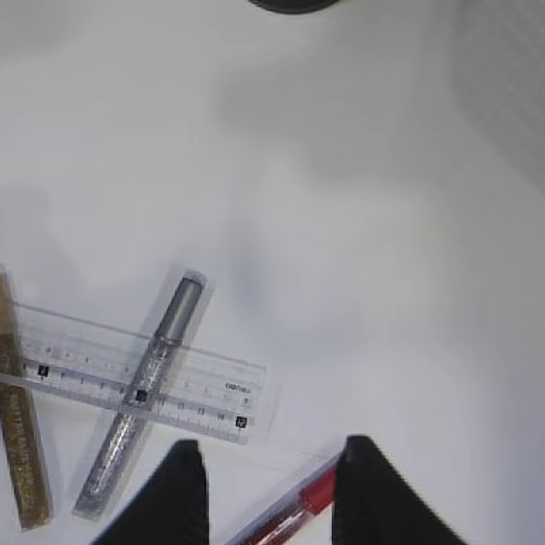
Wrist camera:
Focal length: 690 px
[request] When packing items in order from the camera's right side to its left side, would the gripper be packed after the ruler at x=81, y=360?
[reply] No
[request] Seen from the wrist camera, if the gripper carried a box over to the ruler at x=81, y=360, which way would the gripper move, left or right?
[reply] Left
